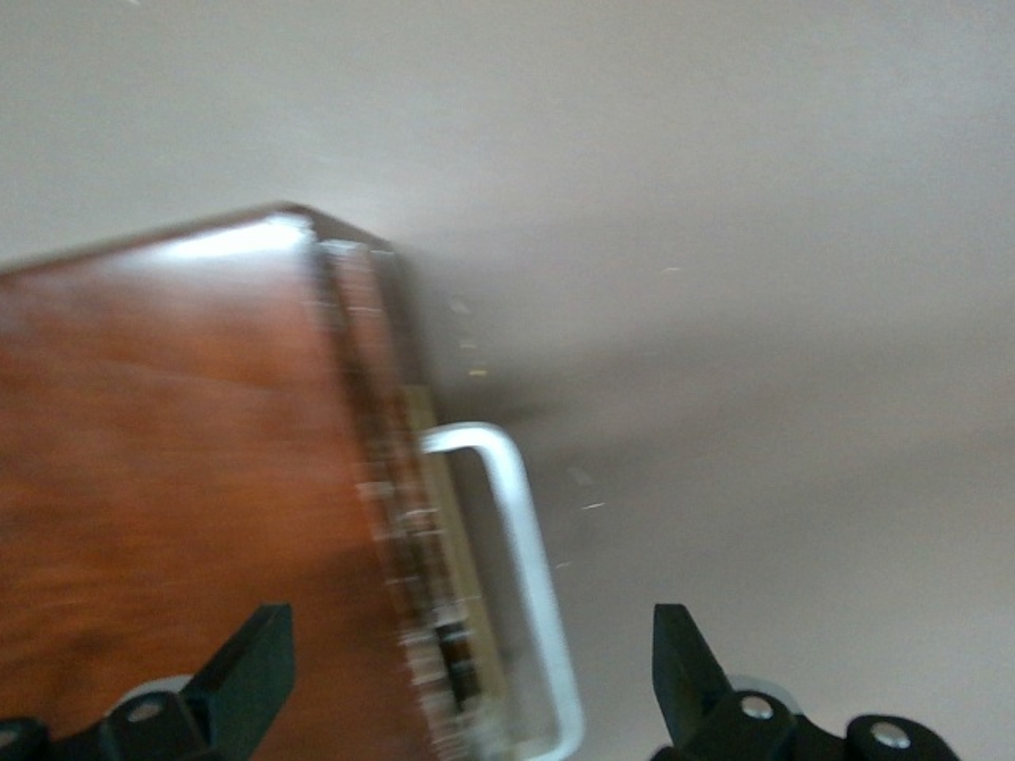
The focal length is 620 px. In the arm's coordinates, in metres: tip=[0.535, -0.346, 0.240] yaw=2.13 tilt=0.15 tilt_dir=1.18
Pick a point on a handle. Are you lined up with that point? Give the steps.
Handle: pixel (501, 458)
Where the gripper would land: (463, 405)
Gap right in the picture: about 0.018 m
Gap up in the picture: about 0.002 m
Picture right, in the arm's axes = (cos(yaw), sin(yaw)) = (cos(2.13), sin(2.13)) = (-0.531, 0.848)
Picture up, in the arm's axes = (-sin(yaw), cos(yaw)) = (-0.848, -0.531)
Move = gap right * picture right + gap up * picture up = 0.018 * (-0.531, 0.848) + 0.002 * (-0.848, -0.531) = (-0.011, 0.014) m
Goal = tip + move = (0.535, -0.346) + (-0.011, 0.014) = (0.524, -0.332) m
Length of the move = sqrt((-0.011)^2 + 0.014^2) = 0.018 m
Lined up (within 0.02 m)? 0.018 < 0.02, so yes
